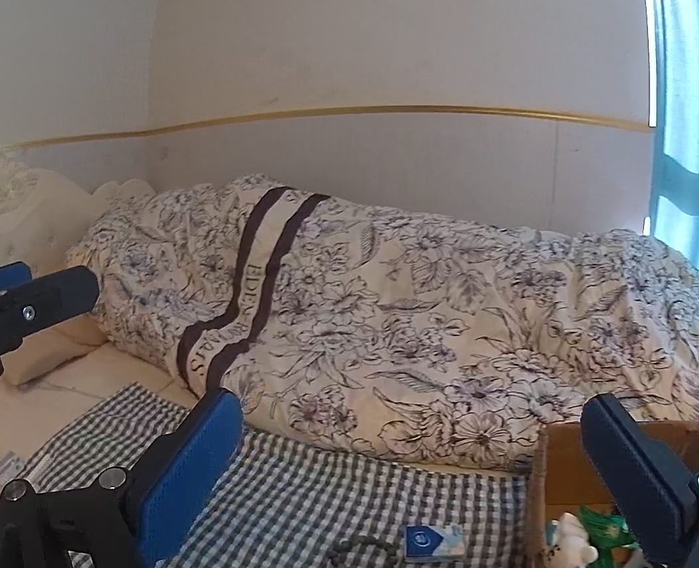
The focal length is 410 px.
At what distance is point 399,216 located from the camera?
985 millimetres

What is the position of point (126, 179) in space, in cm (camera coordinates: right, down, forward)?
(-104.3, -46.0, 163.9)

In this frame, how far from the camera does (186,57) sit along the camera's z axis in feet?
4.99

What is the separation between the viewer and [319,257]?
3.083 ft

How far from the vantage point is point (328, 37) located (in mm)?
1273

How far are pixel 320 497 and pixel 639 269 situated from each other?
721 millimetres

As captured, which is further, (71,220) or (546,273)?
(71,220)

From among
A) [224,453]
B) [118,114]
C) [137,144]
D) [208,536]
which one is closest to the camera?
[224,453]

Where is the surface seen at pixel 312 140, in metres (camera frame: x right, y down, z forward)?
(-0.141, -0.505, 1.393)

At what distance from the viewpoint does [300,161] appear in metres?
1.43

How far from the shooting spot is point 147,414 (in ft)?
2.30

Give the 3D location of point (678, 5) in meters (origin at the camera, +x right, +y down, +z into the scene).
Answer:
(1.064, -0.960, 0.791)

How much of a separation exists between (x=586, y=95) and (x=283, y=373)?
3.807 ft

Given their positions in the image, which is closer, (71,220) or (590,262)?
(590,262)

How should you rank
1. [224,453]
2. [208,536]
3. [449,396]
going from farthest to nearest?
[449,396], [208,536], [224,453]

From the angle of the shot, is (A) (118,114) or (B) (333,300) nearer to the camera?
(B) (333,300)

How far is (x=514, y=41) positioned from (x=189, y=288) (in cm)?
119.1

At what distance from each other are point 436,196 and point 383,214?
367mm

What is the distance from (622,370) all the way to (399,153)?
3.252 ft

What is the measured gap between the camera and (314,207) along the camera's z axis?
1057 mm

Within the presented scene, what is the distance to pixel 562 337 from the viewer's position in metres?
0.63

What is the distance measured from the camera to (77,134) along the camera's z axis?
4.431 ft

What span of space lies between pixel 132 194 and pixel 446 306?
1.45 metres
